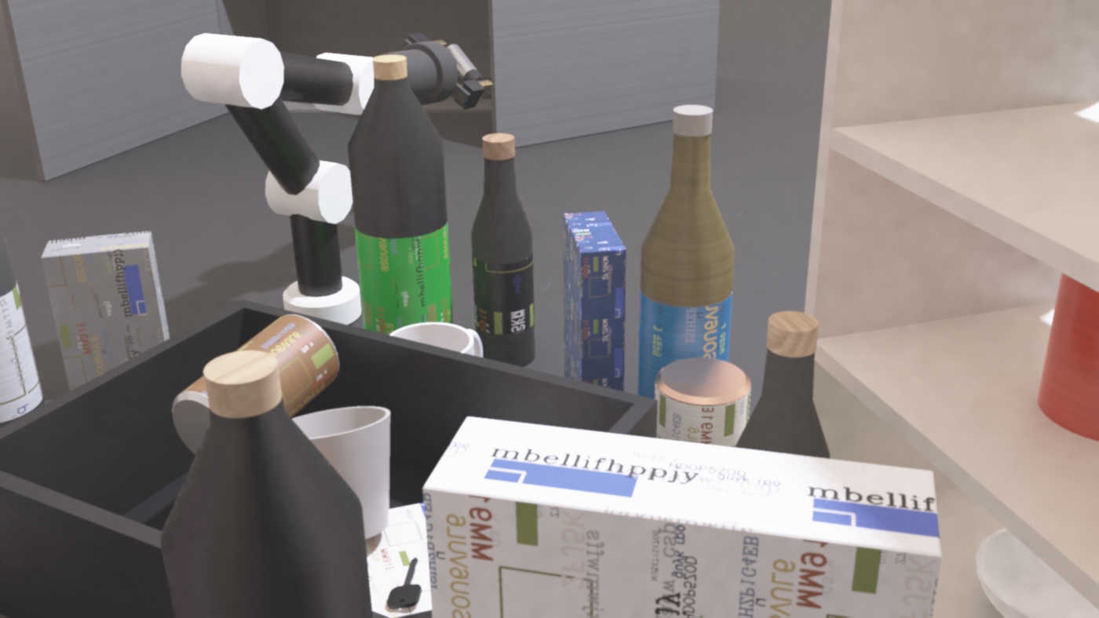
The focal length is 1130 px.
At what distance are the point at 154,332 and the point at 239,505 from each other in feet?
1.94

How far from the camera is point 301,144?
3.693 ft

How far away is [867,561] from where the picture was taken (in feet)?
1.30

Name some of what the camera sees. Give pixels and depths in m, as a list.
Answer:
- battery (464,64): 1.422 m

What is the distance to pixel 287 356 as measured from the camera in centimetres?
85.4

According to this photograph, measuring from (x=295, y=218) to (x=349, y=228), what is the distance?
32.2cm

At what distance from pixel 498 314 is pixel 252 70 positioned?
32.3 centimetres

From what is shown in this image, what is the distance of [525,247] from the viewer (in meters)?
1.09

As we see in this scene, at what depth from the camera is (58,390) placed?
1108 millimetres

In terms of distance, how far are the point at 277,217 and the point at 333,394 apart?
2.079ft

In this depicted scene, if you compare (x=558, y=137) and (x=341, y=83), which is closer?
(x=341, y=83)

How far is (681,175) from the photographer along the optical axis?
885 millimetres

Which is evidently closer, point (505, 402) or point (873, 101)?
point (873, 101)

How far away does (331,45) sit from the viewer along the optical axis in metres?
2.28

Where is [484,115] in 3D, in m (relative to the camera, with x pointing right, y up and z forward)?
(-0.116, 0.345, 2.018)

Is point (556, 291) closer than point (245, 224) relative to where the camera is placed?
Yes

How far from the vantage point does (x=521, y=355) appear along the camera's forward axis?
3.713 feet

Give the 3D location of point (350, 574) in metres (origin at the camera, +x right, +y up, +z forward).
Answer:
(-0.087, -0.117, 0.496)
